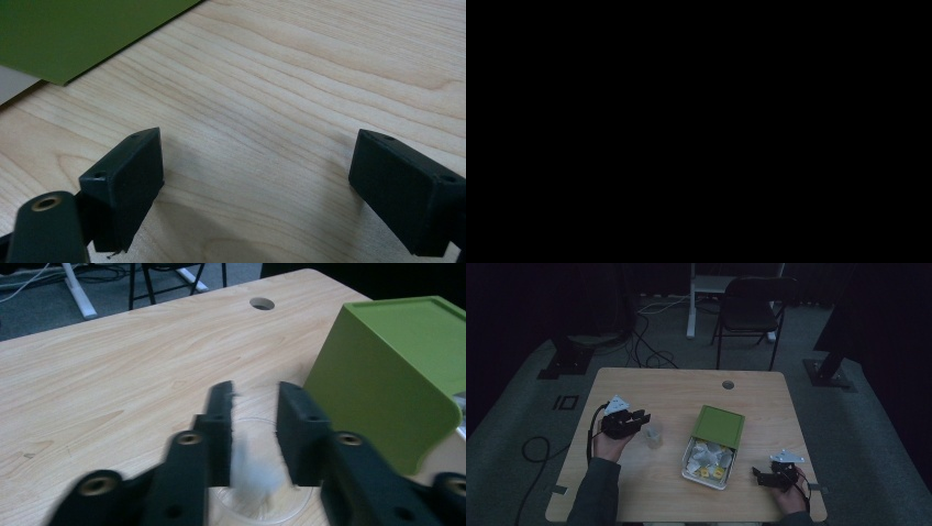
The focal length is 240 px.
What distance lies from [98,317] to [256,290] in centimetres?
123.3

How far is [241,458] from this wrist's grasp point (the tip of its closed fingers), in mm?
150

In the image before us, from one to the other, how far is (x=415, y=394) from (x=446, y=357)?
51 mm

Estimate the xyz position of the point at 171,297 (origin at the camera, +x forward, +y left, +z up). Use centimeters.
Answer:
(156.2, 40.9, 64.1)

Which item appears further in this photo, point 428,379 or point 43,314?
point 43,314

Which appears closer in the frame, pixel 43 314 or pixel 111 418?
pixel 111 418

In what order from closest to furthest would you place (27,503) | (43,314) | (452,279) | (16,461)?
(27,503)
(16,461)
(452,279)
(43,314)

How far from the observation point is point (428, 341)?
20.6 cm

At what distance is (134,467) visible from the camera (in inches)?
9.16

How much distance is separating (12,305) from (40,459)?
171.6 cm

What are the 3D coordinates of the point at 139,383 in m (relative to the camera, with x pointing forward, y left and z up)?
(0.302, 0.119, 0.014)

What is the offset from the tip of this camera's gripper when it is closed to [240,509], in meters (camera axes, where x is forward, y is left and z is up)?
(0.105, 0.003, -0.098)

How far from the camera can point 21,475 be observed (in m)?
0.22

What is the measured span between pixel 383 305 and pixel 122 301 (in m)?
1.61

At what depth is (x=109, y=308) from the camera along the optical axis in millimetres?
1452

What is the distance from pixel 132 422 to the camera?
0.869 feet

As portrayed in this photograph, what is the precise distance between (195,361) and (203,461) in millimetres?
288

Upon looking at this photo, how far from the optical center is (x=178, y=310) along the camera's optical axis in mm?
421

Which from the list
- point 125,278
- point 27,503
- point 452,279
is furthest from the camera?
point 125,278

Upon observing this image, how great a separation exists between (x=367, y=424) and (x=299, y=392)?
0.524 ft

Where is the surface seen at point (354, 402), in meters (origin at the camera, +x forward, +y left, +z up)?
(0.232, -0.119, -0.008)

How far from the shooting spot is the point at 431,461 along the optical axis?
17.6 centimetres

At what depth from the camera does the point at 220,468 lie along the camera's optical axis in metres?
0.08

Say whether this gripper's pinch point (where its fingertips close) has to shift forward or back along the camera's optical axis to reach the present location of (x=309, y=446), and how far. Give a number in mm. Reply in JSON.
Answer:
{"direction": "back", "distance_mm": 33}

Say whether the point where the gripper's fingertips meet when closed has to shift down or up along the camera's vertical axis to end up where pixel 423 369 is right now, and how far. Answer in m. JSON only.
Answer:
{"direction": "up", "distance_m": 0.026}

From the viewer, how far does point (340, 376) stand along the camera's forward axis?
244 millimetres

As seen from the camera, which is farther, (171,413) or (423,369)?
(171,413)
